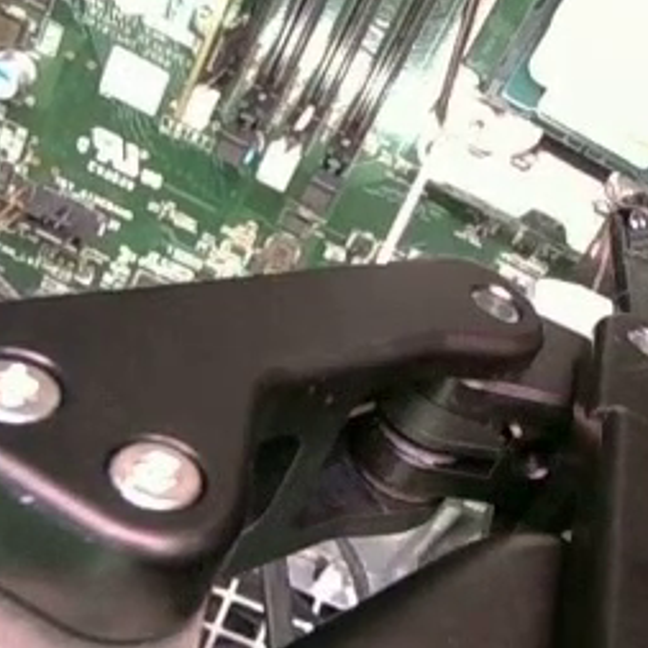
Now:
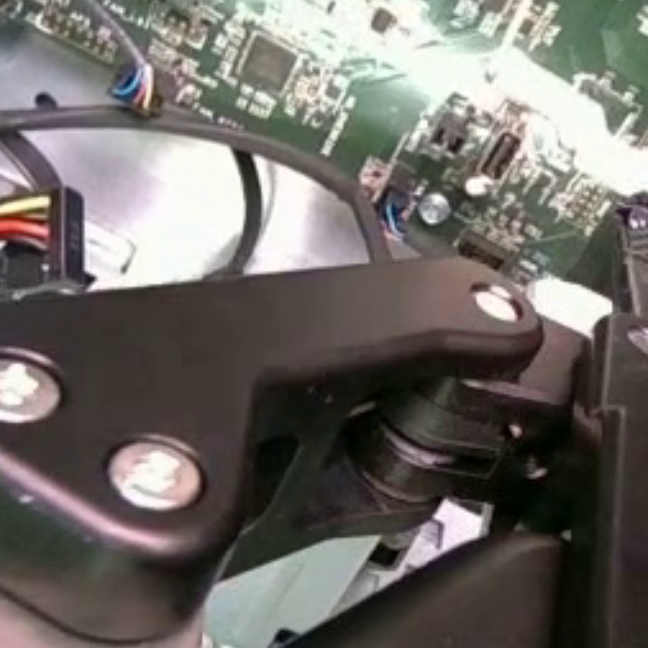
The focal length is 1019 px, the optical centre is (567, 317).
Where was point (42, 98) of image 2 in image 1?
out of view
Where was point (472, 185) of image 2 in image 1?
hidden
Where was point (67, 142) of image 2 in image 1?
out of view
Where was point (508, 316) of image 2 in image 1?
on the gripper
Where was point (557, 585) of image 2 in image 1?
on the gripper
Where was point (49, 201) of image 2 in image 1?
out of view
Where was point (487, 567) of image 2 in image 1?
on the gripper
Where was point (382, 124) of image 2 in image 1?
hidden
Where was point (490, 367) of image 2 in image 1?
on the gripper
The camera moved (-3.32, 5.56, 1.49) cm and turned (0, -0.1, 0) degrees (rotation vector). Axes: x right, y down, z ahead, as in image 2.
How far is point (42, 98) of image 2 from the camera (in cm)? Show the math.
In image 1: out of view, so can't triangulate
Depth ≈ 26.4 cm
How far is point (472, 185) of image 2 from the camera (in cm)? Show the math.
In image 1: hidden, so can't triangulate
Depth ≈ 24.6 cm
